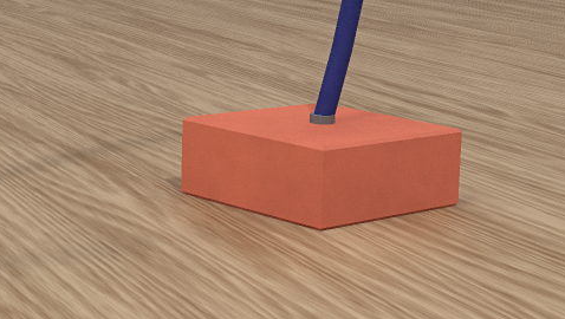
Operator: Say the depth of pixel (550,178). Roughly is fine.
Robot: It's 98 centimeters away.
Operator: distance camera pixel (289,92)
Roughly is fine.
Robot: That's 134 centimeters.
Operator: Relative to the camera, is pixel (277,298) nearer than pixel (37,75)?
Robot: Yes
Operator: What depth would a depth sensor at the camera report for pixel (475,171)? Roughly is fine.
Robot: Estimated at 100 centimeters.
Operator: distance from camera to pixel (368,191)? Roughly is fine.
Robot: I'd say 84 centimeters.
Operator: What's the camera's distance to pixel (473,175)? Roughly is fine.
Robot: I'd estimate 99 centimeters.
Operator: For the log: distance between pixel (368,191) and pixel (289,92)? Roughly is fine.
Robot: I get 51 centimeters.
